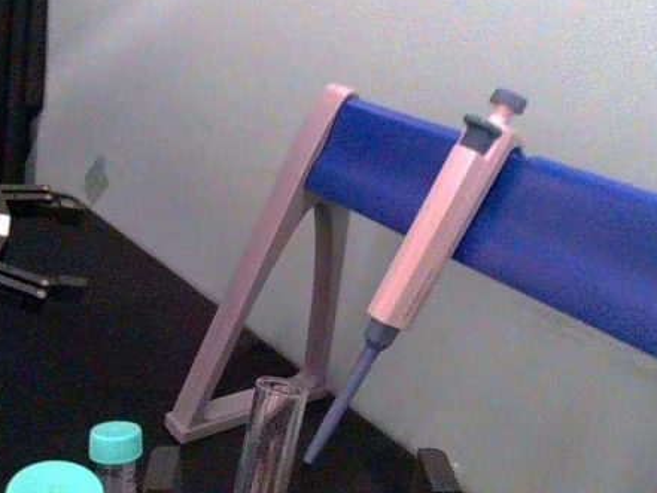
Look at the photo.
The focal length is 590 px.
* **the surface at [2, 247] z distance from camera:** 35.8 centimetres
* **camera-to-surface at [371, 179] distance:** 37.8 centimetres
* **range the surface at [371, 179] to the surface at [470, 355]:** 17.8 centimetres
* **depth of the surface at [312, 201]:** 42.0 centimetres
